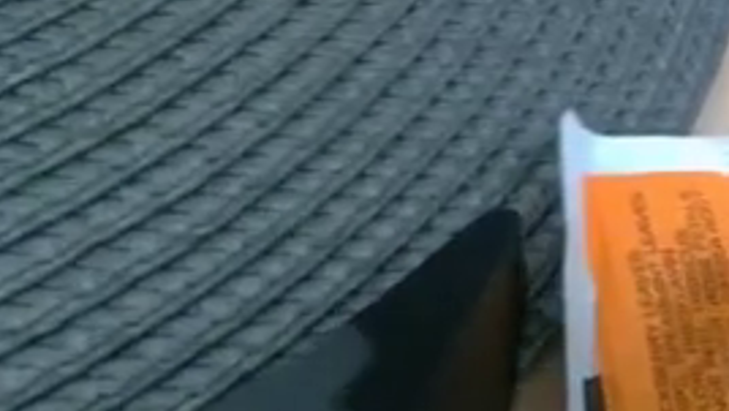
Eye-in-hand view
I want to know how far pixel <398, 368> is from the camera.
about 7.0 cm
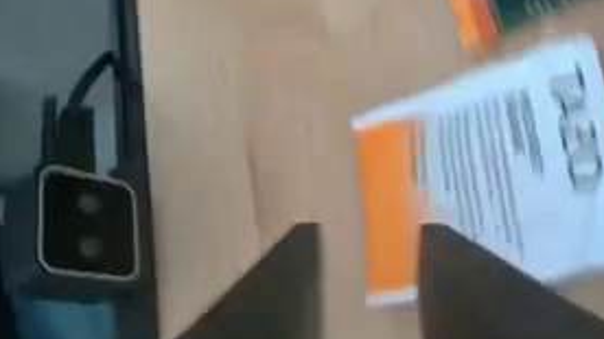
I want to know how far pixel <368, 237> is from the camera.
about 22.6 cm
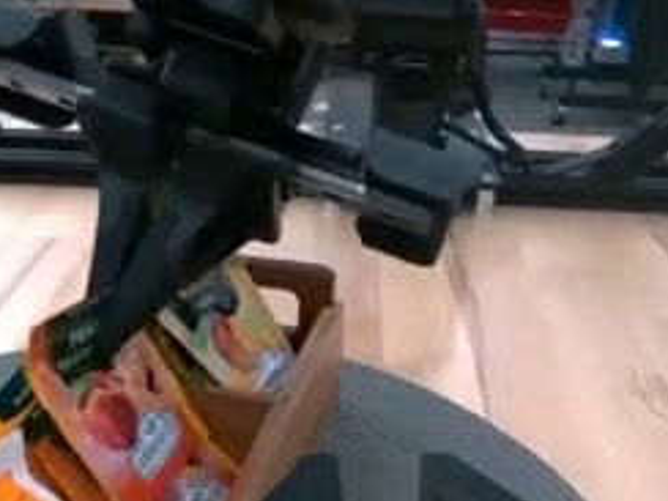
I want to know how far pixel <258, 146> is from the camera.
about 29.6 cm
